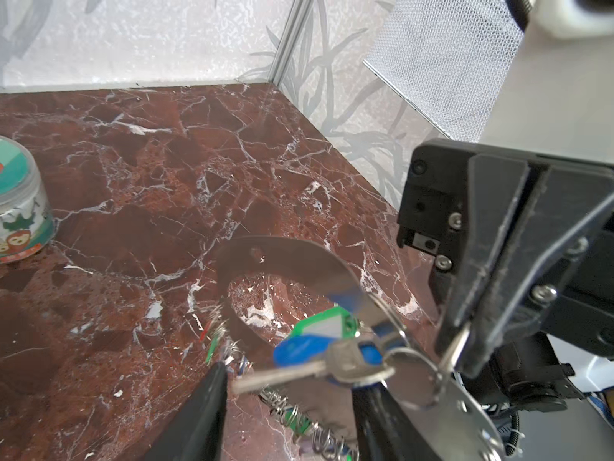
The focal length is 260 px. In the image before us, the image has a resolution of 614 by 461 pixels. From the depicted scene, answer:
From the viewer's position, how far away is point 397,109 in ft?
2.141

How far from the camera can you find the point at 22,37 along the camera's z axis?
343 millimetres

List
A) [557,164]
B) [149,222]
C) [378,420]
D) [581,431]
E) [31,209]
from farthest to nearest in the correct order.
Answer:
[581,431]
[149,222]
[31,209]
[557,164]
[378,420]

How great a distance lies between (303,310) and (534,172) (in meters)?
0.319

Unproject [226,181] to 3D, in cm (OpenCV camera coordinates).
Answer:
(-14.4, -8.0, 44.7)

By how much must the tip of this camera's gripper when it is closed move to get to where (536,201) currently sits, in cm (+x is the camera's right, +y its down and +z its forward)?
(8.6, -6.0, 0.1)

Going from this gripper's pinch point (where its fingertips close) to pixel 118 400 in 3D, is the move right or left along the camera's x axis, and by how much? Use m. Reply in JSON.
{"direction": "left", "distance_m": 0.170}

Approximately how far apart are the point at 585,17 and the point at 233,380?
1.112 feet

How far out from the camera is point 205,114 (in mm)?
520

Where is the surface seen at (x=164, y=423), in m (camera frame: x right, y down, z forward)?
(-0.138, 0.172, 0.238)

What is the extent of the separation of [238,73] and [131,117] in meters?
0.358

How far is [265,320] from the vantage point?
0.344 meters

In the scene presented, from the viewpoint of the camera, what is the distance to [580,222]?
0.088 metres

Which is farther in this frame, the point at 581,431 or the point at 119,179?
the point at 581,431

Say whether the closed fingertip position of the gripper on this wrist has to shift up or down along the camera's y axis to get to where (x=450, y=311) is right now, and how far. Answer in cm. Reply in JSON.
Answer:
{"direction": "up", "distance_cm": 2.8}

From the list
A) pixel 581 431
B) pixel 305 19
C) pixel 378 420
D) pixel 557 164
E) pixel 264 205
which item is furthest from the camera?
pixel 305 19

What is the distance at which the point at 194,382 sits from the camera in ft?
0.879

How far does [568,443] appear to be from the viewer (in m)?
0.495

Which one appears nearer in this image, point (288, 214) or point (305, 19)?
point (288, 214)

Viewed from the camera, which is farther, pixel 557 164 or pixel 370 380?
pixel 557 164

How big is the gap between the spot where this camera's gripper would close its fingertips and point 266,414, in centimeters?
24.0

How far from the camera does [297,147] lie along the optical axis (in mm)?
616

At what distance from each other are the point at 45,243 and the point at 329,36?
0.720 m

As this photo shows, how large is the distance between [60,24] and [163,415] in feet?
1.729

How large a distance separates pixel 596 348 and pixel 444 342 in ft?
0.303

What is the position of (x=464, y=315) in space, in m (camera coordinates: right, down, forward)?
(0.044, 0.023, 0.077)

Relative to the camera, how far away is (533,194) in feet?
0.320
